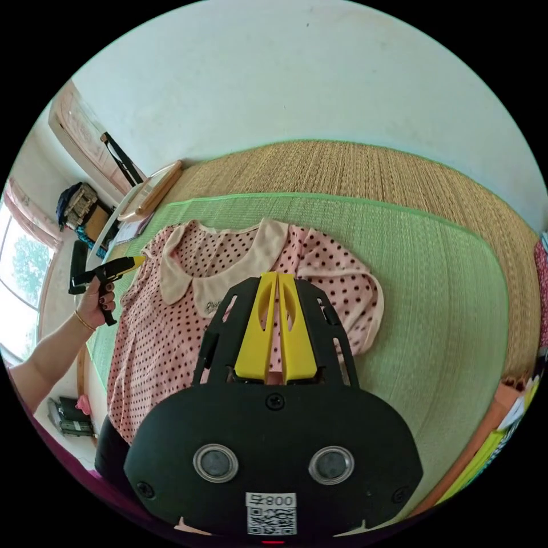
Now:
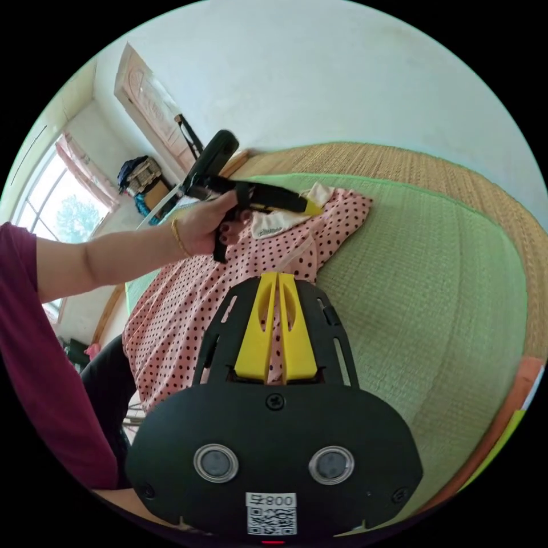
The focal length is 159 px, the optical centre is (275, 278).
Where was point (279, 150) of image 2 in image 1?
[216, 158]
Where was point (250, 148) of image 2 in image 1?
[183, 158]
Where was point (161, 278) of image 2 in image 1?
[119, 354]
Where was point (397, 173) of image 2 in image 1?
[366, 184]
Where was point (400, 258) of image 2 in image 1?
[387, 324]
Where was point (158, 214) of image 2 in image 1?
[103, 243]
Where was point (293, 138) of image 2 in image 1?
[231, 142]
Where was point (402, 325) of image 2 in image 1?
[390, 400]
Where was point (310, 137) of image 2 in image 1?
[251, 139]
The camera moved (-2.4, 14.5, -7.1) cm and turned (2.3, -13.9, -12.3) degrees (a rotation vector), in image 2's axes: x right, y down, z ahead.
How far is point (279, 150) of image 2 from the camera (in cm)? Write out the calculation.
In image 1: (216, 158)
Lens distortion: too large to triangulate
Depth by eye ≈ 73.7 cm
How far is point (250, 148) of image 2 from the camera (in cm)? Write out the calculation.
In image 1: (183, 158)
Lens distortion: too large to triangulate
Depth by eye ≈ 83.7 cm
